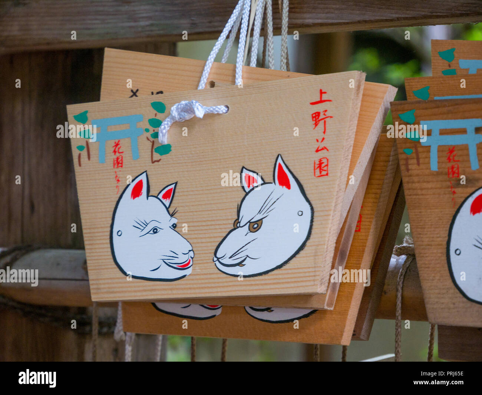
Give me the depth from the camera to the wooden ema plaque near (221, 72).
345 mm
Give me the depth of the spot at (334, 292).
315 mm
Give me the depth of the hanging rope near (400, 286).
346 mm
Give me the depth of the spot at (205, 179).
327 mm
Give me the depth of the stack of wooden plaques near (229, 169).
322 mm
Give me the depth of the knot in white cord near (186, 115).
328 mm
